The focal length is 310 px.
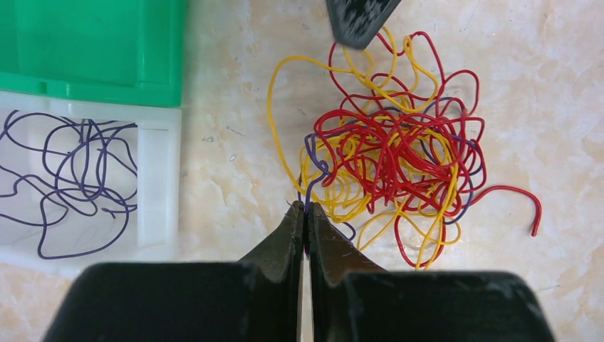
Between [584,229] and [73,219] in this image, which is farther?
[73,219]

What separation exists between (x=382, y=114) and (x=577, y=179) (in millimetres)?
142

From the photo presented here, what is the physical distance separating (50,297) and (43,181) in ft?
0.43

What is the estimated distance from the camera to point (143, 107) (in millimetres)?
206

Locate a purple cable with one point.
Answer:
(313,153)

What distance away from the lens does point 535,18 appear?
19.7 centimetres

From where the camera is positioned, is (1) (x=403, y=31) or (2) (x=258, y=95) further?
(2) (x=258, y=95)

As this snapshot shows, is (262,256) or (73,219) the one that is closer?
(262,256)

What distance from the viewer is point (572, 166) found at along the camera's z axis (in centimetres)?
21.0

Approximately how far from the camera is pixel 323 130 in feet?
0.76

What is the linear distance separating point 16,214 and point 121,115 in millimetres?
144

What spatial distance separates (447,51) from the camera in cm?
21.0

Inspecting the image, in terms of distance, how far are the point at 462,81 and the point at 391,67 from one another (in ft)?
0.16

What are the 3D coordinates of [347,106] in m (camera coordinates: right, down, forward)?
(0.030, -0.048, 0.229)

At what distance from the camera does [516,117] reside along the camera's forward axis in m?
0.21

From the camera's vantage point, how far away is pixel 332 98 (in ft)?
0.75

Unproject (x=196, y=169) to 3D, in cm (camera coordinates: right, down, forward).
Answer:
(-9.4, -0.1, 26.1)

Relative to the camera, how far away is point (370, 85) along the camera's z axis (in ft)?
0.72
